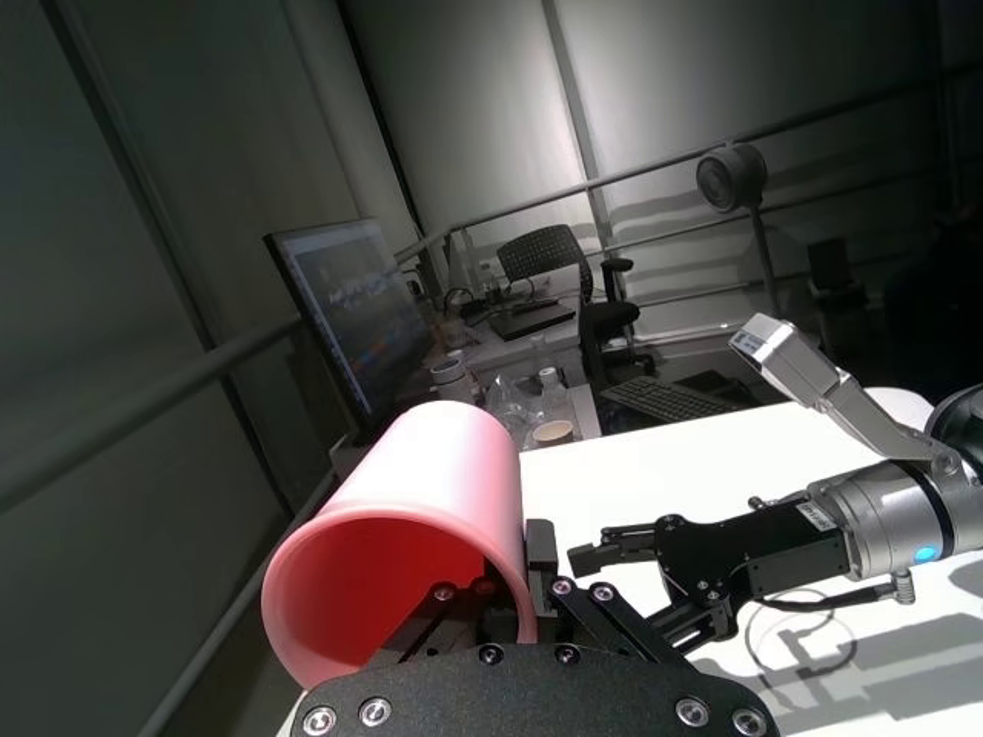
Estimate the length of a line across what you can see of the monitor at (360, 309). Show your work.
Actual size ≈ 36.3 cm
Edge pixels: (318, 227), (400, 387)
Size in pixels = √((400 - 318)² + (387 - 227)²) = 180 px
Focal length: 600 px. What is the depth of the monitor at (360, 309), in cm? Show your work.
Depth = focal length × actual size / size in pixels = 600 × 36.3 / 180 = 121.0 cm
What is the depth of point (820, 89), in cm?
301.7
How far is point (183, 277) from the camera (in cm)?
131.7
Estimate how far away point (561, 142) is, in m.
3.41
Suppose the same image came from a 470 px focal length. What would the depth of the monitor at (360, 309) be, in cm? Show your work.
Depth = focal length × actual size / size in pixels = 470 × 36.3 / 180 = 94.8 cm
